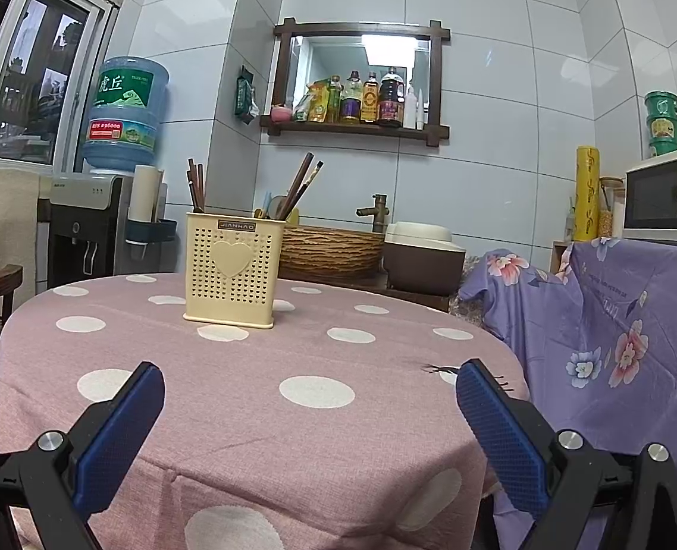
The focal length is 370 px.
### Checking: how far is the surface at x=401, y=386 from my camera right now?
36.9 centimetres

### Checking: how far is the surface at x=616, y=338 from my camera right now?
74.2 centimetres

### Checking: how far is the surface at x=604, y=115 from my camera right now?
113.3 centimetres

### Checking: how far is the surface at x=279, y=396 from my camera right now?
31.7 centimetres

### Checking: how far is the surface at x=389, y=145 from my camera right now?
140.5 centimetres

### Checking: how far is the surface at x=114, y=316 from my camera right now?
44.8 centimetres

